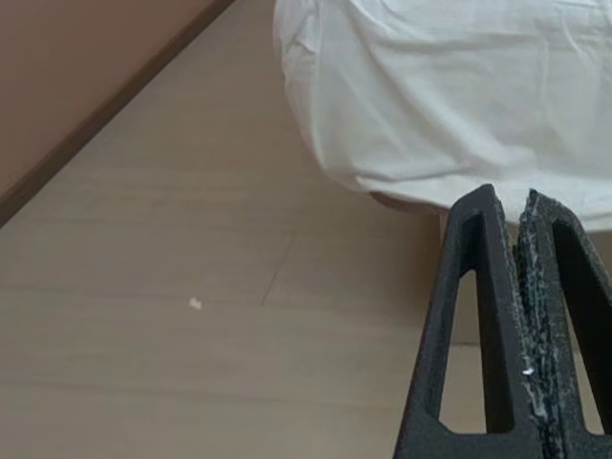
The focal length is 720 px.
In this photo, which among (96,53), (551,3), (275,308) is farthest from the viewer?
(96,53)

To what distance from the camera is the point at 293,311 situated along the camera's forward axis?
116.4 cm

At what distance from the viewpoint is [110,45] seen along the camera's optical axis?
71.21 inches

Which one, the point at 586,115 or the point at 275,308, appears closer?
the point at 586,115

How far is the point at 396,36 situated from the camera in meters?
0.756

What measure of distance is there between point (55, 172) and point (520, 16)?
1177 millimetres

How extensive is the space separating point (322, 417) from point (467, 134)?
0.435 m

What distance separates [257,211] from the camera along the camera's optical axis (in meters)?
1.409

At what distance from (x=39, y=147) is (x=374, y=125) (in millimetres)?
980

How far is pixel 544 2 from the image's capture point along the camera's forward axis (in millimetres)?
695

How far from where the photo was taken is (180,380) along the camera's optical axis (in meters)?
1.087

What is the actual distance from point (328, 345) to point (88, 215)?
620 mm

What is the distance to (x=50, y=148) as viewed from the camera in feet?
5.338

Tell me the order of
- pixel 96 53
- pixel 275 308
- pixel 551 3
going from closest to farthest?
pixel 551 3
pixel 275 308
pixel 96 53

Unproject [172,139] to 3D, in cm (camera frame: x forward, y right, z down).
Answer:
(169.6, -28.0, -19.7)

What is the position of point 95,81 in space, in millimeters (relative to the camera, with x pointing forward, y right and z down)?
(1758, -453, -329)

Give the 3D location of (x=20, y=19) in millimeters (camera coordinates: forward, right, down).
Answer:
(1527, -525, -397)

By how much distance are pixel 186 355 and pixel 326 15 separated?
1.871ft

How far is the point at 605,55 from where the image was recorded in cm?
69.1

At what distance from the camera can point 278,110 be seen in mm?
1741

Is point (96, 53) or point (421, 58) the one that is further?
point (96, 53)

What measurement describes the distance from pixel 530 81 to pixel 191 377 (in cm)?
64.3

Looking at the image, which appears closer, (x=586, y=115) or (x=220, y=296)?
(x=586, y=115)
